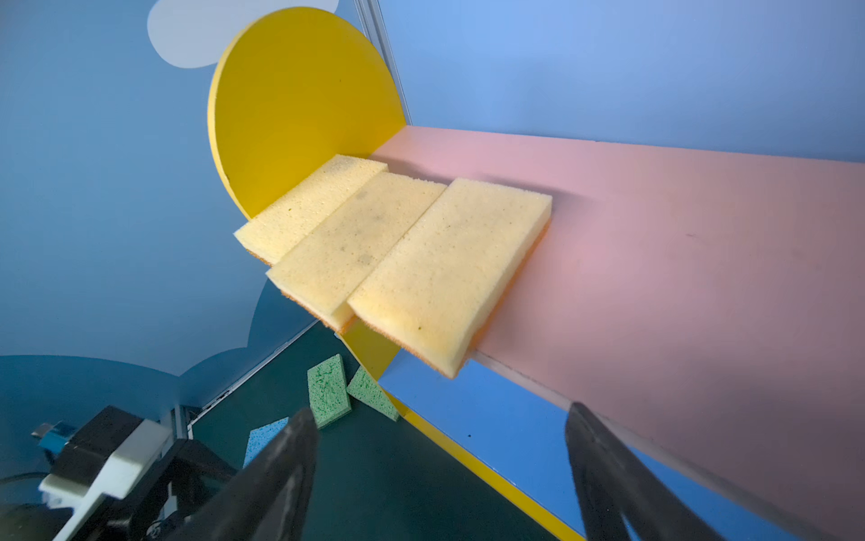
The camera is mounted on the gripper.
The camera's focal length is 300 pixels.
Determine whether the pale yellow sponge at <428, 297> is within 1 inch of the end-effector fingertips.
No.

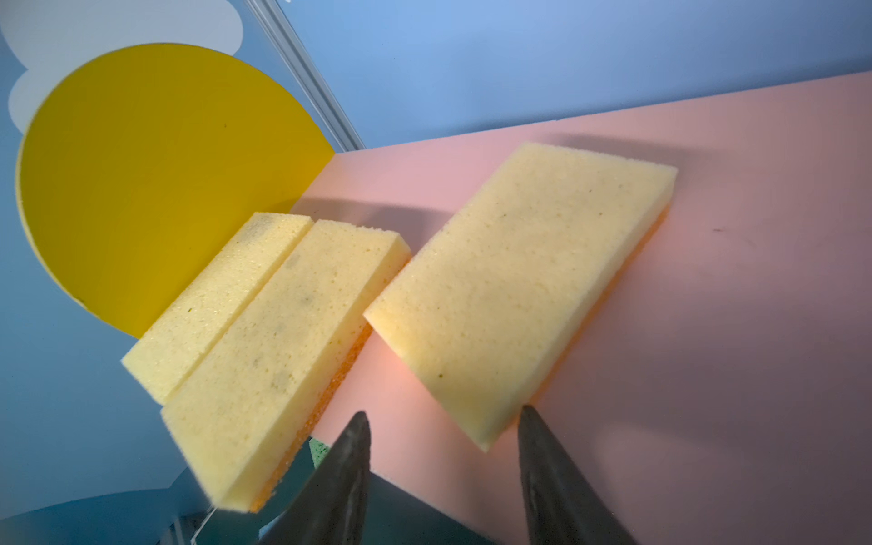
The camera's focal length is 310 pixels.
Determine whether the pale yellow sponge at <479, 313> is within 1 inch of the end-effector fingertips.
No.

